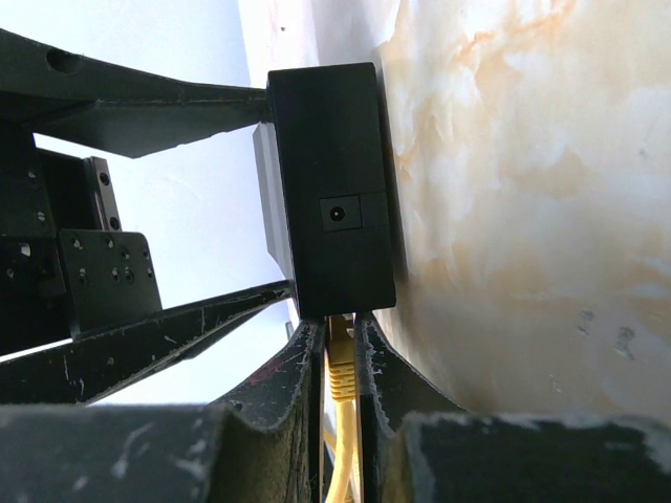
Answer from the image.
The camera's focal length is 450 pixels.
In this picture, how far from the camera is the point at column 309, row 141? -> That's 11.9 cm.
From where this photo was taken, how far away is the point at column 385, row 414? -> 6.8 cm from the camera.
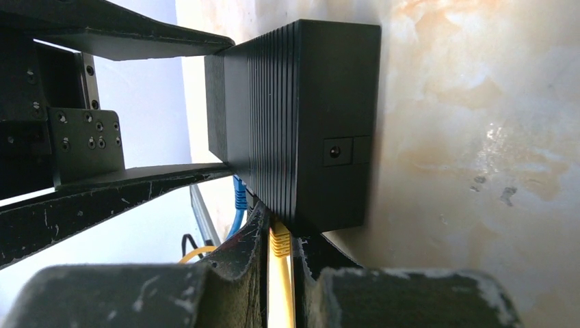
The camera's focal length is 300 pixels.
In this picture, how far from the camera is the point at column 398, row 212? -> That's 9.4 cm.
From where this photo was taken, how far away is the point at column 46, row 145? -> 14.0 cm from the camera.
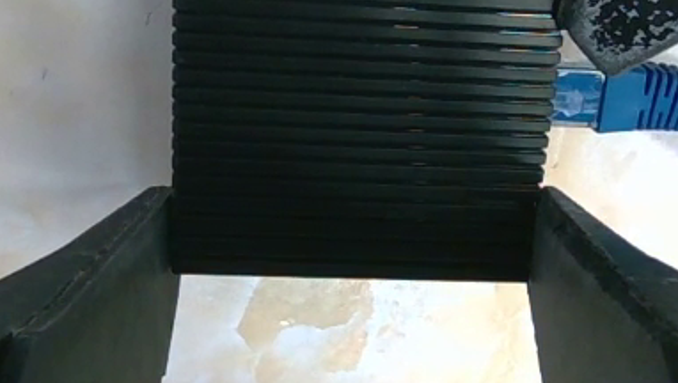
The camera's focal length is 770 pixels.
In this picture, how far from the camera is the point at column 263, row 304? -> That's 17.5 cm.
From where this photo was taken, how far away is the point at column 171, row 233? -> 13.6 cm from the camera.
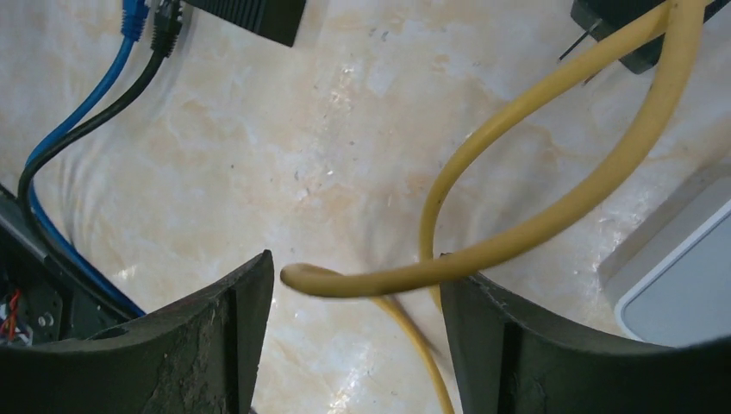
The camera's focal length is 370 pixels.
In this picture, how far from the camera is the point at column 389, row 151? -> That's 18.9 cm.
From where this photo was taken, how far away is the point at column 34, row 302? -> 35.7 cm from the camera.
